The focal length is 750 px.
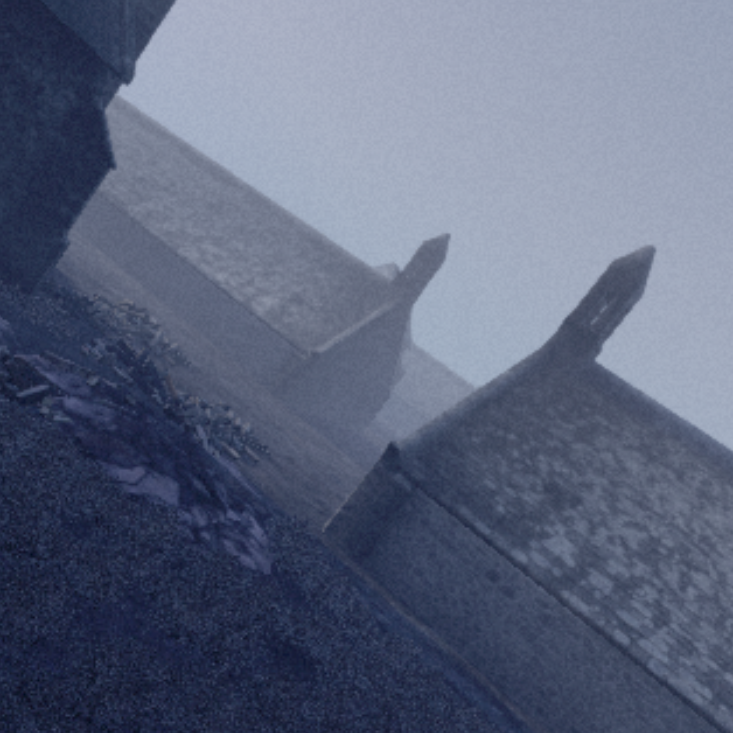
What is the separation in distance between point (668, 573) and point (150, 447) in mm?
14093

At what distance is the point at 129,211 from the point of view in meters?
46.3

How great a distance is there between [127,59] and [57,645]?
17.1m

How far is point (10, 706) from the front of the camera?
6329mm

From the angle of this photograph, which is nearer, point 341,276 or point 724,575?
point 724,575

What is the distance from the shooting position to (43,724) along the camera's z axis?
6.30m

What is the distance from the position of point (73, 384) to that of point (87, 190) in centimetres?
692

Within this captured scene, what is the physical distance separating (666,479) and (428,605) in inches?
328

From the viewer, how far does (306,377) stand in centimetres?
4040

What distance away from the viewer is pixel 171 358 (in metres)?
29.4

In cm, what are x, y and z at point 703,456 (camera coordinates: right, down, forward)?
(1032, 294, 2441)

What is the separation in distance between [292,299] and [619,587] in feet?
91.3

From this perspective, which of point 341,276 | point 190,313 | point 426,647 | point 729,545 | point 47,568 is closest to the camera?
point 47,568

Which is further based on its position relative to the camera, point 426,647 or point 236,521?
point 426,647

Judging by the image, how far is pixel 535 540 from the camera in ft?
66.3

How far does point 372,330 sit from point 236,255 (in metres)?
9.44

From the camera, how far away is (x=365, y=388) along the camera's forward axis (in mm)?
48762

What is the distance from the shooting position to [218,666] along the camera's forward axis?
10.3 m

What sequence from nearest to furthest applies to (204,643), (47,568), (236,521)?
1. (47,568)
2. (204,643)
3. (236,521)

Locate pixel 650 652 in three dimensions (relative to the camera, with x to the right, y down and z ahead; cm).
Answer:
(682, 704, 1847)

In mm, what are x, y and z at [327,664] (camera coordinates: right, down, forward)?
(-714, 5347, 12882)

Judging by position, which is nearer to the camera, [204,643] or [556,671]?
[204,643]

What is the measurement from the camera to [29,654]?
7375 mm
